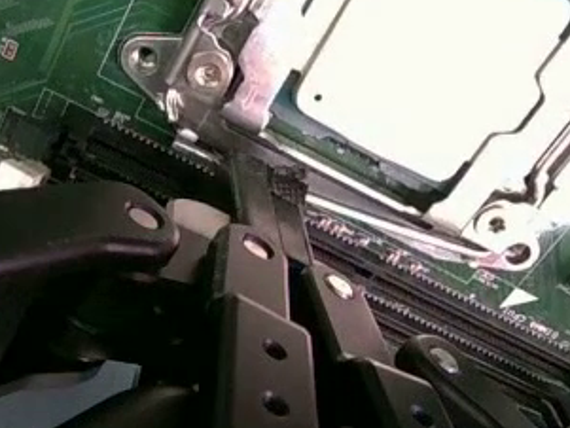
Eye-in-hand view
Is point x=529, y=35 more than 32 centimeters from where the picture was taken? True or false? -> False
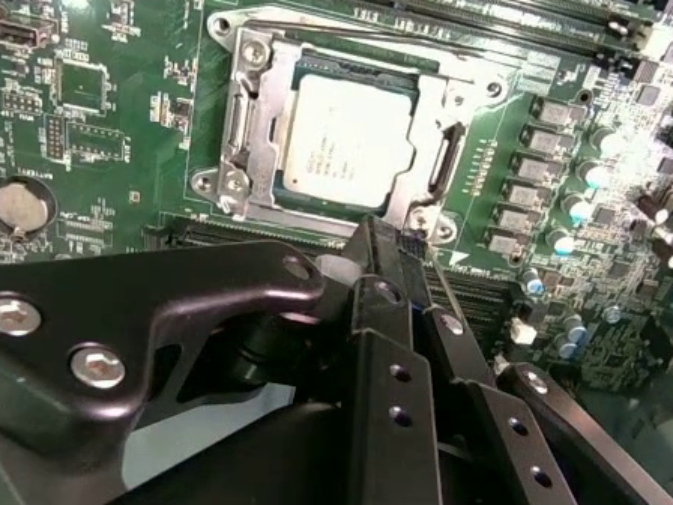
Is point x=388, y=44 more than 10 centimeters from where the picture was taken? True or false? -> True
